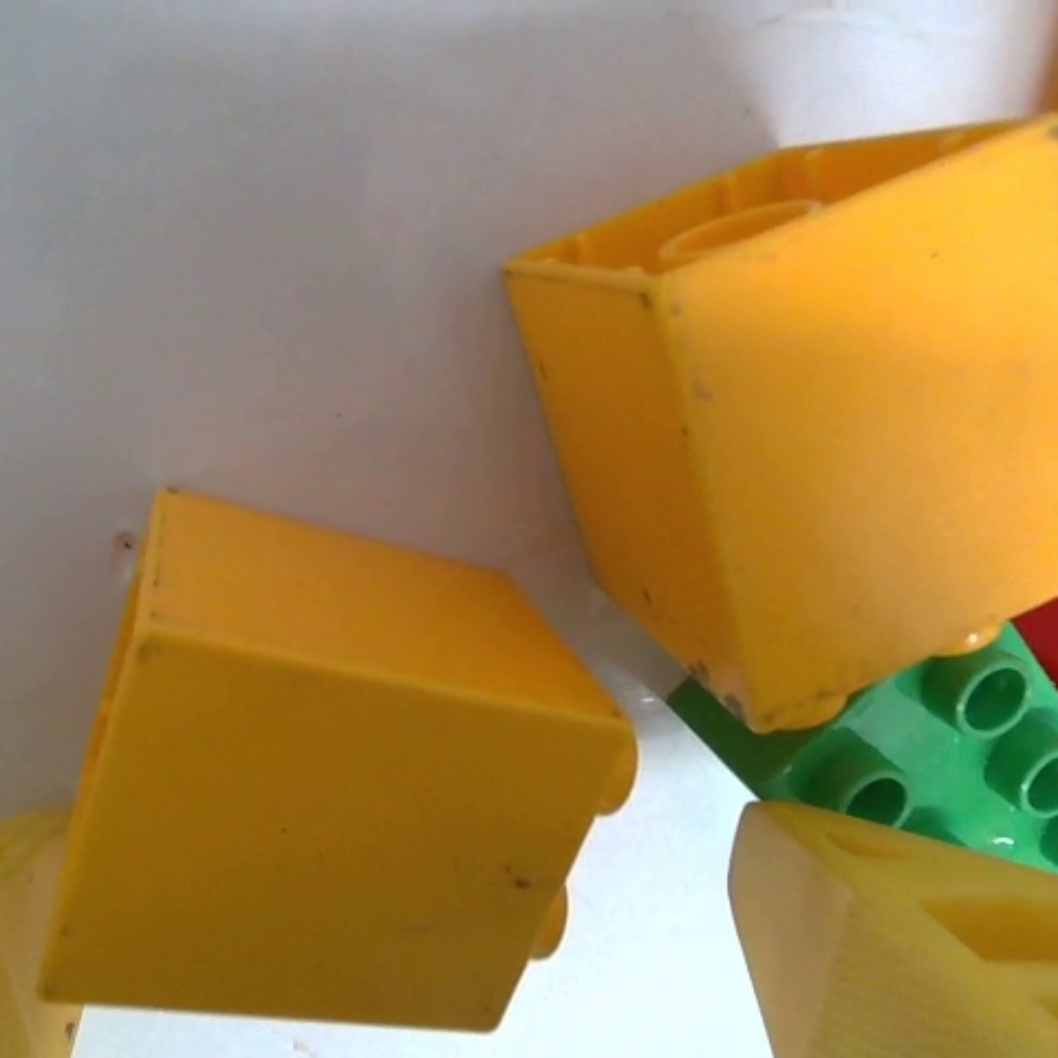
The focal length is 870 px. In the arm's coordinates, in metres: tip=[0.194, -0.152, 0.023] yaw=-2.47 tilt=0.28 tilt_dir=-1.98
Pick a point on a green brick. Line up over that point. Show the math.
Green brick: pixel (962, 750)
Spot straight below the gripper: (416, 850)
Gap right in the image ≈ 0.057 m
Gap up in the image ≈ 0.009 m
Image right, in the arm's axes = (cos(yaw), sin(yaw)) = (cos(-2.47), sin(-2.47)) = (-0.783, -0.622)
Image up, in the arm's axes = (-sin(yaw), cos(yaw)) = (0.622, -0.783)
Move = gap right * image right + gap up * image up = 0.057 * (-0.783, -0.622) + 0.009 * (0.622, -0.783) = (-0.039, -0.043) m
Target = tip + move = (0.194, -0.152) + (-0.039, -0.043) = (0.155, -0.195) m
Length of the move = sqrt((-0.039)^2 + (-0.043)^2) = 0.058 m
Lined up before the move (within 0.02 m)? 0.058 >= 0.02, so no
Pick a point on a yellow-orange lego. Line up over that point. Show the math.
Yellow-orange lego: pixel (805, 364)
Spot straight below the gripper: (416, 850)
Gap right in the image ≈ 0.023 m
Gap up in the image ≈ 0.053 m
Image right, in the arm's axes = (cos(yaw), sin(yaw)) = (cos(-2.47), sin(-2.47)) = (-0.783, -0.622)
Image up, in the arm's axes = (-sin(yaw), cos(yaw)) = (0.622, -0.783)
Move = gap right * image right + gap up * image up = 0.023 * (-0.783, -0.622) + 0.053 * (0.622, -0.783) = (0.015, -0.056) m
Target = tip + move = (0.194, -0.152) + (0.015, -0.056) = (0.209, -0.208) m
Length of the move = sqrt(0.015^2 + (-0.056)^2) = 0.058 m
Lined up before the move (within 0.02 m)? 0.058 >= 0.02, so no
